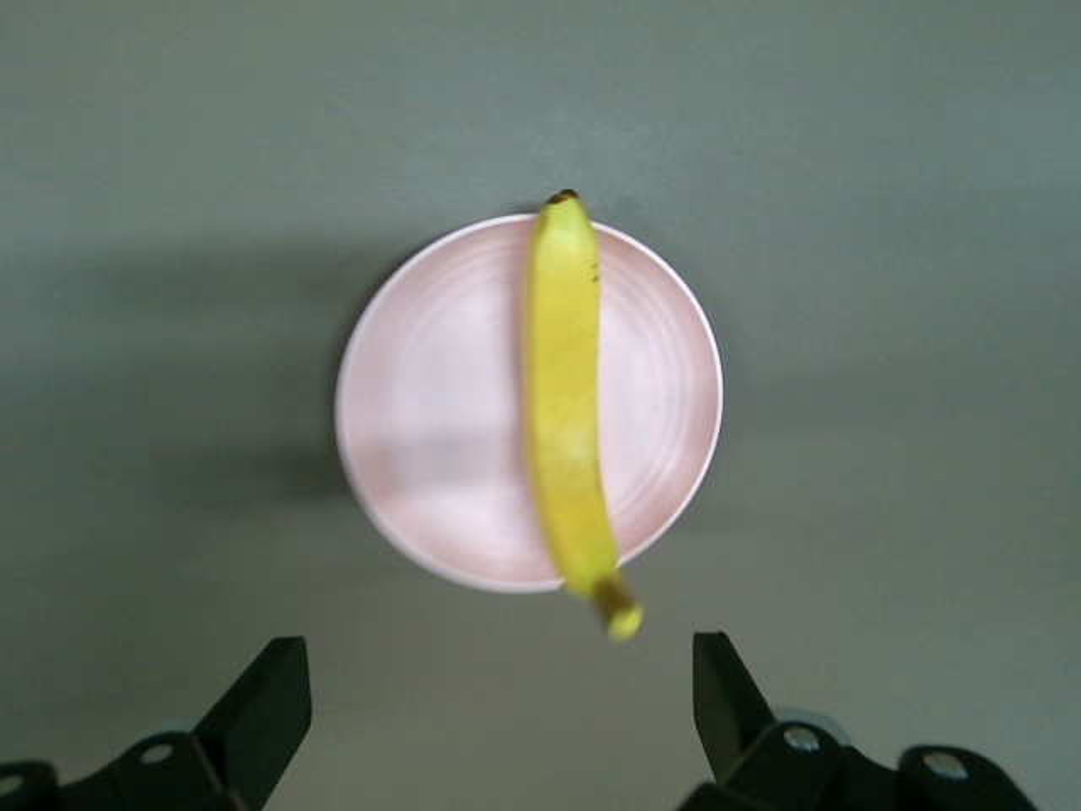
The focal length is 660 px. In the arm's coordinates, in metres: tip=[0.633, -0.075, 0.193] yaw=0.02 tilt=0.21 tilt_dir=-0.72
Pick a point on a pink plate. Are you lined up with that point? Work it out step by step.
Pink plate: pixel (429, 401)
Where the gripper would land: (465, 434)
Gap right in the picture ~ -0.018 m
Gap up in the picture ~ 0.018 m
Picture right, in the arm's axes = (cos(yaw), sin(yaw)) = (cos(0.02), sin(0.02)) = (1.000, 0.020)
Picture up, in the arm's axes = (-sin(yaw), cos(yaw)) = (-0.020, 1.000)
Move = gap right * picture right + gap up * picture up = -0.018 * (1.000, 0.020) + 0.018 * (-0.020, 1.000) = (-0.018, 0.018) m
Target = tip + move = (0.633, -0.075) + (-0.018, 0.018) = (0.615, -0.057) m
Length of the move = sqrt((-0.018)**2 + 0.018**2) = 0.025 m
Lined up (within 0.02 m)? 0.025 >= 0.02, so no
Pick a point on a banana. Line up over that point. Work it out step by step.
Banana: pixel (561, 342)
Where the gripper would land: (465, 434)
Gap right in the picture ~ 0.049 m
Gap up in the picture ~ 0.048 m
Picture right, in the arm's axes = (cos(yaw), sin(yaw)) = (cos(0.02), sin(0.02)) = (1.000, 0.020)
Picture up, in the arm's axes = (-sin(yaw), cos(yaw)) = (-0.020, 1.000)
Move = gap right * picture right + gap up * picture up = 0.049 * (1.000, 0.020) + 0.048 * (-0.020, 1.000) = (0.048, 0.049) m
Target = tip + move = (0.633, -0.075) + (0.048, 0.049) = (0.681, -0.026) m
Length of the move = sqrt(0.048**2 + 0.049**2) = 0.069 m
Lined up before the move (within 0.02 m)? 0.069 >= 0.02, so no
